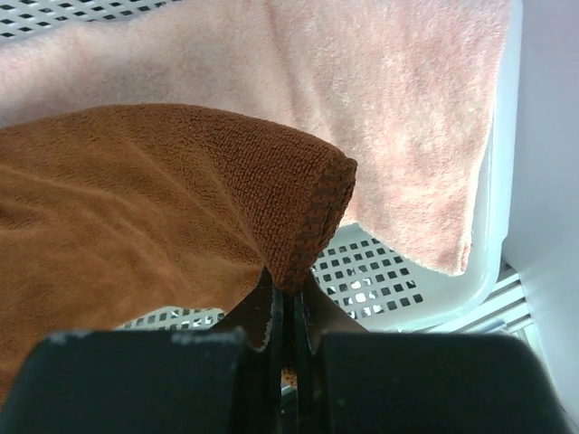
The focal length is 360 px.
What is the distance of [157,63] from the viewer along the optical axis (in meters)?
0.207

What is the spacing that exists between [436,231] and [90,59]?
0.751 ft

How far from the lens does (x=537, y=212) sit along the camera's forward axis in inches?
11.73

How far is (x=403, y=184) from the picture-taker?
0.215 meters

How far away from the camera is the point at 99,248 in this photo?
20.3 centimetres

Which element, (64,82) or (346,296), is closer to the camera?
(64,82)

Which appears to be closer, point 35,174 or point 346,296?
point 35,174

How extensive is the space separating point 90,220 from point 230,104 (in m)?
0.106

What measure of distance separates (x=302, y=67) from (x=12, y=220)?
0.179 meters

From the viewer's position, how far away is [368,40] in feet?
0.561

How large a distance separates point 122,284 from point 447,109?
210 millimetres

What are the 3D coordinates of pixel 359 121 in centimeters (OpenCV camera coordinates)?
(3.8, -5.7, 20.2)

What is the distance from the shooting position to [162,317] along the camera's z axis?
0.302 metres

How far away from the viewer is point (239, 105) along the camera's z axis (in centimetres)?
22.1

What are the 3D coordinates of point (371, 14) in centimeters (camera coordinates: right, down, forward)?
(3.7, -9.8, 16.6)

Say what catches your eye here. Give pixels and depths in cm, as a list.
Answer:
- rust-brown towel [136, 190]: 17.3 cm

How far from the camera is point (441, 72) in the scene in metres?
0.168
